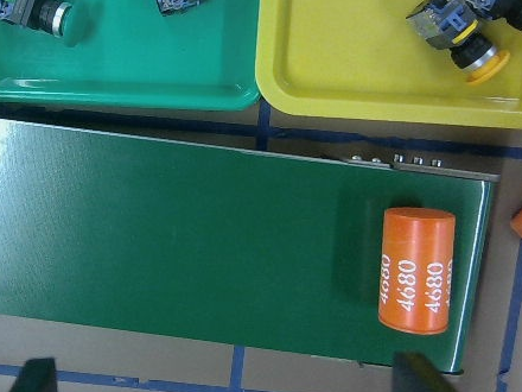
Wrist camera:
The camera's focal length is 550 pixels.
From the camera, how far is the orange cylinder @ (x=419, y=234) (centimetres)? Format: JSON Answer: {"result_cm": 38.4}
